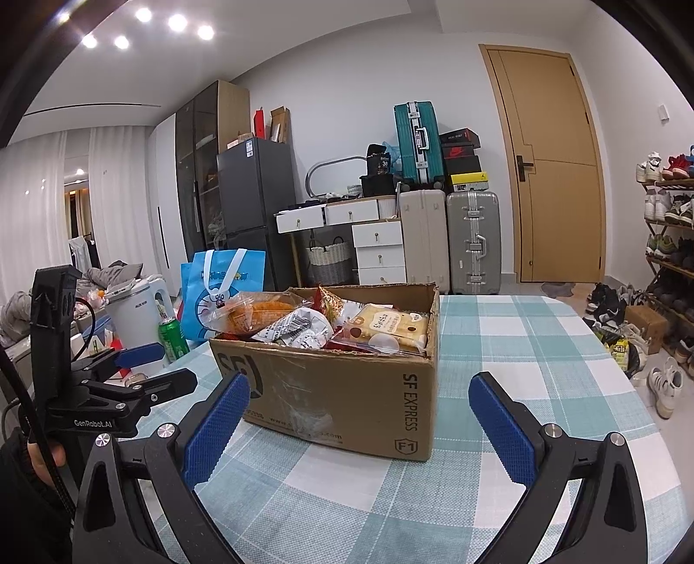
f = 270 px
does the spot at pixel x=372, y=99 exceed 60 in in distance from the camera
yes

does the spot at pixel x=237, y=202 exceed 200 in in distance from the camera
no

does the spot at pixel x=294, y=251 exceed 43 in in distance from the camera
yes

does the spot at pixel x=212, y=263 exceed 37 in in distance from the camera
no

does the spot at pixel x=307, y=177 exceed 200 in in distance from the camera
no

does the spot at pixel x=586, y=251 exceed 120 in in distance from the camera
no

